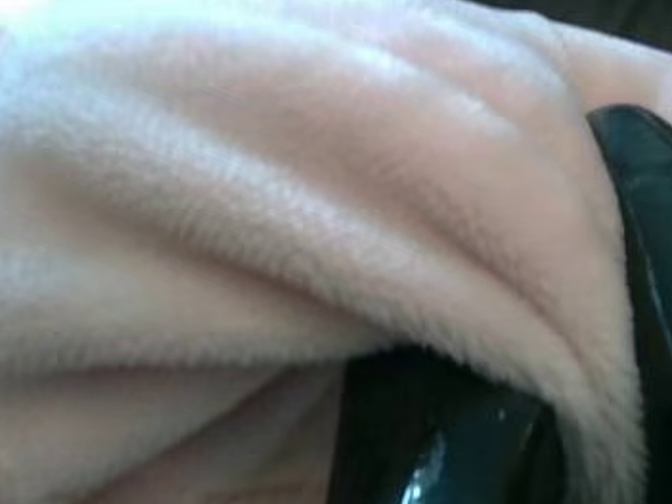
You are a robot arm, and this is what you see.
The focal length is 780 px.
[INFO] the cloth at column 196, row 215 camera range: 58 mm
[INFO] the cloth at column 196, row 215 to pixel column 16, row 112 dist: 20 mm
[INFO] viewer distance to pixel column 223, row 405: 66 mm
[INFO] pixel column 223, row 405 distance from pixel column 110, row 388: 9 mm
